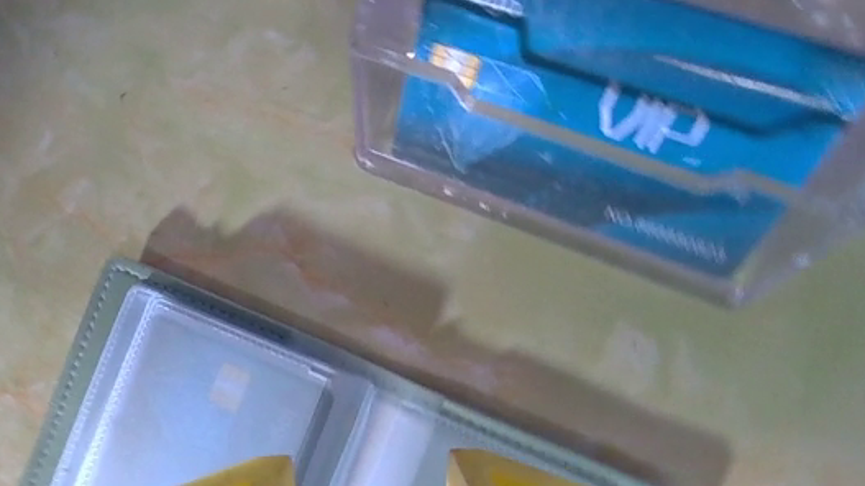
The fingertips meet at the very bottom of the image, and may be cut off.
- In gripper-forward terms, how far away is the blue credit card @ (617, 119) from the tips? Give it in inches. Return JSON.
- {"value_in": 2.5}
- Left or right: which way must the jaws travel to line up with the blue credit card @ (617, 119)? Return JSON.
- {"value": "right"}
